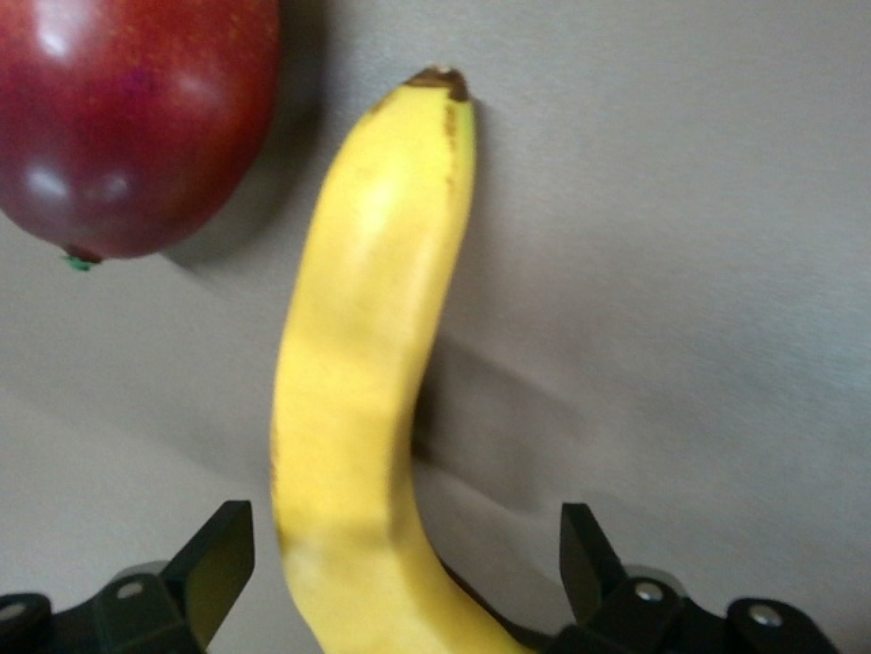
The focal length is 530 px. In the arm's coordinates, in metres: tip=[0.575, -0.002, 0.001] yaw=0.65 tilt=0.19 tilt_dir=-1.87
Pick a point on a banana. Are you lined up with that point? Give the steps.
Banana: pixel (373, 592)
Going straight down, the gripper lands at: (406, 532)
Error right in the picture ≈ -0.003 m
Error up in the picture ≈ 0.000 m
Picture right, in the arm's axes = (cos(yaw), sin(yaw)) = (cos(0.65), sin(0.65)) = (0.796, 0.605)
Picture up, in the arm's axes = (-sin(yaw), cos(yaw)) = (-0.605, 0.796)
Move = error right * picture right + error up * picture up = -0.003 * (0.796, 0.605) + 0.000 * (-0.605, 0.796) = (-0.002, -0.002) m
Goal = tip + move = (0.575, -0.002) + (-0.002, -0.002) = (0.573, -0.004) m
Distance to move = sqrt((-0.002)^2 + (-0.002)^2) = 0.003 m
Lined up (within 0.02 m)? 0.003 < 0.02, so yes
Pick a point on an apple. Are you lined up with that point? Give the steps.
Apple: pixel (138, 102)
Going straight down, the gripper lands at: (406, 532)
Error right in the picture ≈ -0.040 m
Error up in the picture ≈ 0.119 m
Picture right, in the arm's axes = (cos(yaw), sin(yaw)) = (cos(0.65), sin(0.65)) = (0.796, 0.605)
Picture up, in the arm's axes = (-sin(yaw), cos(yaw)) = (-0.605, 0.796)
Move = error right * picture right + error up * picture up = -0.040 * (0.796, 0.605) + 0.119 * (-0.605, 0.796) = (-0.104, 0.071) m
Goal = tip + move = (0.575, -0.002) + (-0.104, 0.071) = (0.471, 0.069) m
Distance to move = sqrt((-0.104)^2 + 0.071^2) = 0.126 m
Lined up (within 0.02 m)? 0.126 >= 0.02, so no
